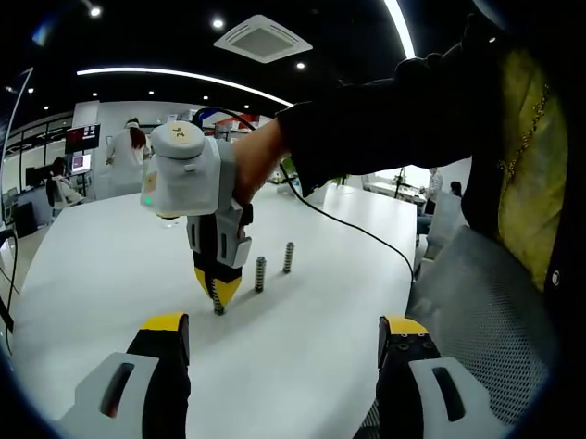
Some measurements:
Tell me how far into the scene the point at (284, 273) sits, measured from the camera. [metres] approx. 0.349m
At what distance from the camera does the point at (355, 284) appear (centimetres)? approx. 33.6cm
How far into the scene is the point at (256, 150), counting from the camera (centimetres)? approx. 18.4cm
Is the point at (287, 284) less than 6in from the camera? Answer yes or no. no
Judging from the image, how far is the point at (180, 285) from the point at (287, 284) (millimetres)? approx. 180mm
